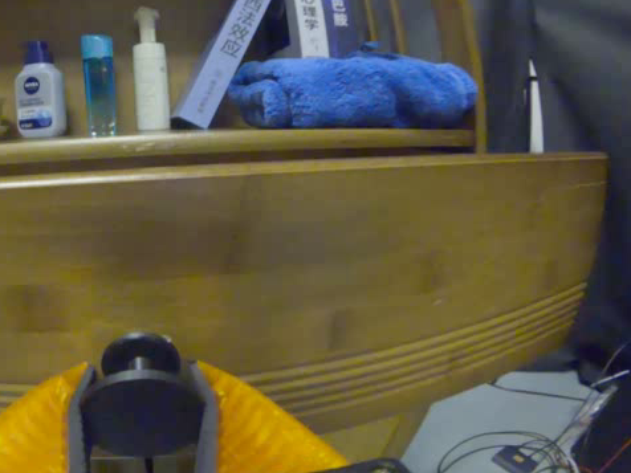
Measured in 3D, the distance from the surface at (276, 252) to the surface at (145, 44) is 18.3 inches.
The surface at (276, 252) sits 6.1 inches from the camera.
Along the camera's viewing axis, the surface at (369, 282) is 6.9 inches out.
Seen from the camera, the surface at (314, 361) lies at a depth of 6.9 inches.
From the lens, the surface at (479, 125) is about 12.9 inches away.
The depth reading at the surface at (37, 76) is 15.5 inches.
